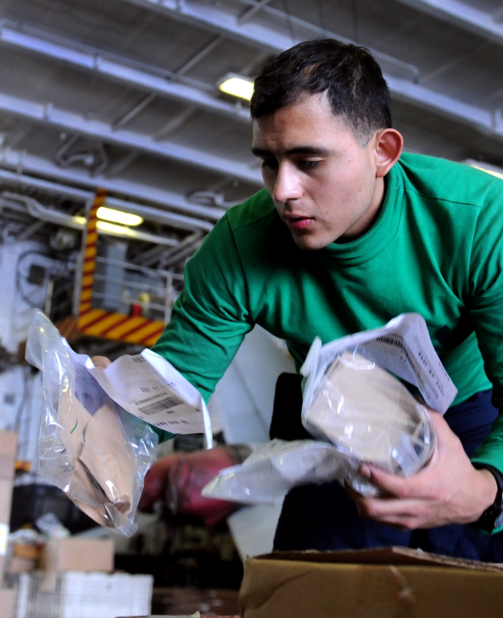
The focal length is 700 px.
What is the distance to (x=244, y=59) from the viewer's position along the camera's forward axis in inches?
201

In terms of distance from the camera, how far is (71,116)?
5707 millimetres

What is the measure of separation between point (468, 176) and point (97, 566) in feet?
10.6

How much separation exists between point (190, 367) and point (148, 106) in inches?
190

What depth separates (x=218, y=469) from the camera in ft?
15.2

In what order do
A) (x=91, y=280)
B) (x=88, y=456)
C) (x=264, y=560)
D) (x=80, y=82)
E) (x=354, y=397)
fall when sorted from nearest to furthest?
1. (x=264, y=560)
2. (x=354, y=397)
3. (x=88, y=456)
4. (x=80, y=82)
5. (x=91, y=280)

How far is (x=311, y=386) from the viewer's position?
2.27 feet

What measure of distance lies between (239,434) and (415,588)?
252cm

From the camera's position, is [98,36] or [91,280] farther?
[91,280]

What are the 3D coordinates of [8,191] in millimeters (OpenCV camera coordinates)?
(-2565, -1244, 7332)

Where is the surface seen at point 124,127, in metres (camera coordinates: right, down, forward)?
(-1.07, -1.54, 5.89)

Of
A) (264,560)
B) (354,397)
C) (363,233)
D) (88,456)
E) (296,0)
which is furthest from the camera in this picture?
(296,0)

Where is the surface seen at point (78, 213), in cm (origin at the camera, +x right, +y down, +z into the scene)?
(-190, -106, 766)

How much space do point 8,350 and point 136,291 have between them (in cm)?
155

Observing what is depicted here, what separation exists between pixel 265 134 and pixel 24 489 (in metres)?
6.44

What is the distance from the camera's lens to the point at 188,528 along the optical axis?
6703 millimetres

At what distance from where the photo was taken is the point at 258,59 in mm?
5039

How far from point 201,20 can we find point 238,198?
2980 mm

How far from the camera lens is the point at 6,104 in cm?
537

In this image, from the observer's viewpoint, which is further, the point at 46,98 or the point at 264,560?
the point at 46,98

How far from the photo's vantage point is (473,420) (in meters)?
1.27

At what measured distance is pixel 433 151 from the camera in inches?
238
